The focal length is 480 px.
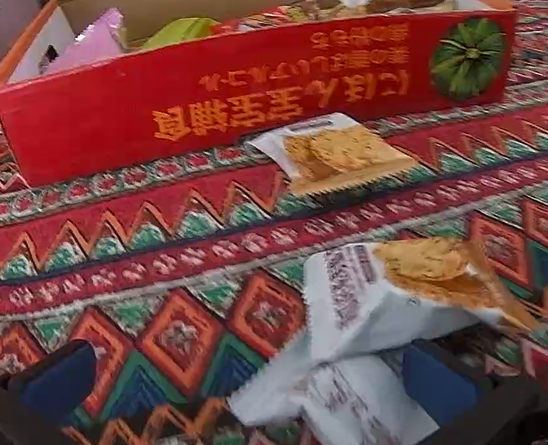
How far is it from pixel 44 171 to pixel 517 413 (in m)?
0.264

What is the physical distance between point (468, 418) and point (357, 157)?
177mm

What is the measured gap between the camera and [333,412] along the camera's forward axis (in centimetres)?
12.8

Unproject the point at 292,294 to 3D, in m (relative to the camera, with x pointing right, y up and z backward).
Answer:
(0.007, -0.029, -0.193)

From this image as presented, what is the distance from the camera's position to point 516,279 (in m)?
0.187

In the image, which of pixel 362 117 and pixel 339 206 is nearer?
pixel 339 206

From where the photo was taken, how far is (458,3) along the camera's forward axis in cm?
31.8

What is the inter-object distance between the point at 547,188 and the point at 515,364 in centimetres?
11.7

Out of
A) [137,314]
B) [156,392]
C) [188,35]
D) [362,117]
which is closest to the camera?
[156,392]

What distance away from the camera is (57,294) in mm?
201

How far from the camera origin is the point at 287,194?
24.2 cm

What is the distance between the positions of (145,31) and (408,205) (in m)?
0.324

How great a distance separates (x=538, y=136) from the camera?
27.0 cm

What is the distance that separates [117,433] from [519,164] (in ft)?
0.792

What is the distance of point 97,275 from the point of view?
0.682 ft

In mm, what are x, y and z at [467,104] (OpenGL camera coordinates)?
(130, 79, -300)

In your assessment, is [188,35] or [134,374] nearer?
[134,374]

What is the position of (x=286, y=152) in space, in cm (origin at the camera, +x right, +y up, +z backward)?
(0.6, 3.5, -24.0)

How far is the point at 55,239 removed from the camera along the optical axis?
229mm

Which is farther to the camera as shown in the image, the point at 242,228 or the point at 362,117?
the point at 362,117

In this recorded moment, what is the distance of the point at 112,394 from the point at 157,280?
0.188 ft

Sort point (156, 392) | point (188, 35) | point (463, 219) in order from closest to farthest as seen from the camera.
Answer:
point (156, 392) < point (463, 219) < point (188, 35)

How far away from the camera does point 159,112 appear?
0.832ft
